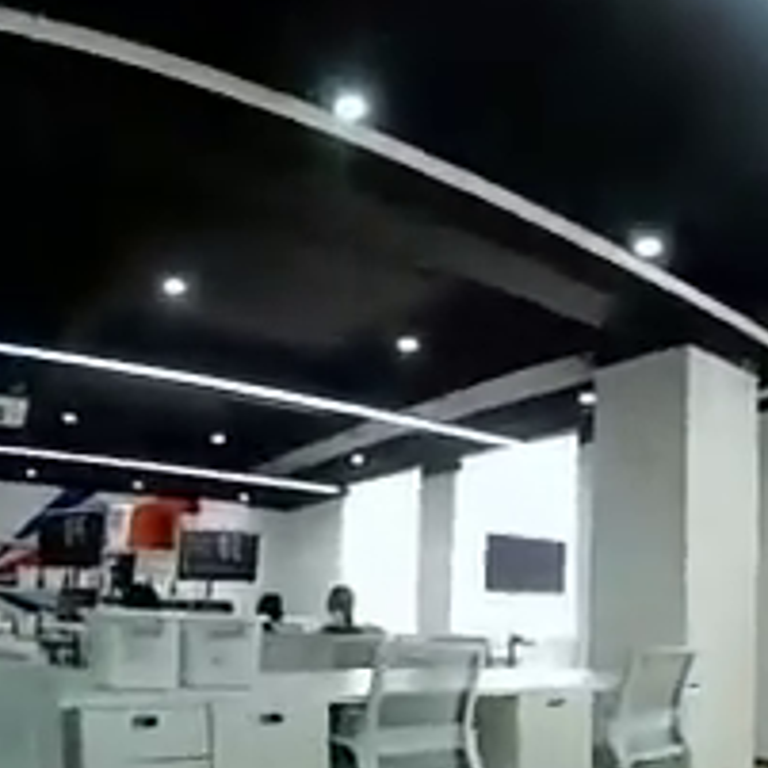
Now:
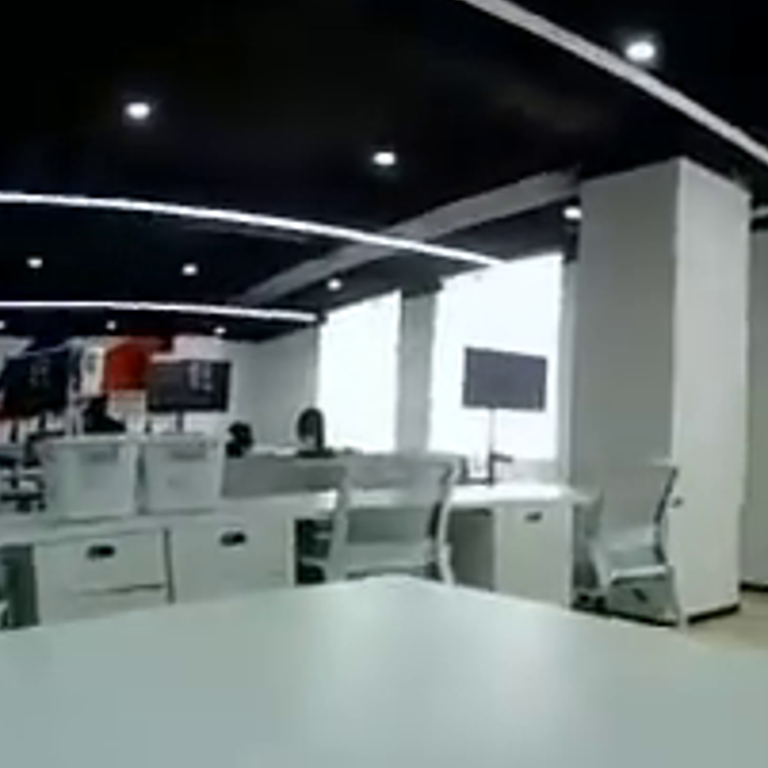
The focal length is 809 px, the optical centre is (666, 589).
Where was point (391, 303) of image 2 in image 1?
[412, 480]
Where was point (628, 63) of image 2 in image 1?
[637, 257]
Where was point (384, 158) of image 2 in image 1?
[406, 344]
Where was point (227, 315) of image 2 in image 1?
[253, 483]
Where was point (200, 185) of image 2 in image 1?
[231, 359]
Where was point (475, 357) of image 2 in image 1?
[497, 542]
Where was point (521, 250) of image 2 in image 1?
[538, 431]
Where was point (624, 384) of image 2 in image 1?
[639, 566]
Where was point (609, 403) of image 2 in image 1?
[625, 585]
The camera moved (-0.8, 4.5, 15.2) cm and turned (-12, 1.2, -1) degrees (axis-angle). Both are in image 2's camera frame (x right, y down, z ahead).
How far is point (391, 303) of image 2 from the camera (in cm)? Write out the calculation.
Match in image 1: (412, 480)
Lens distortion: too large to triangulate
Depth ≈ 559.0 cm
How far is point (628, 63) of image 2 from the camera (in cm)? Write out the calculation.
Match in image 1: (637, 257)
Lens distortion: too large to triangulate
Depth ≈ 293.9 cm
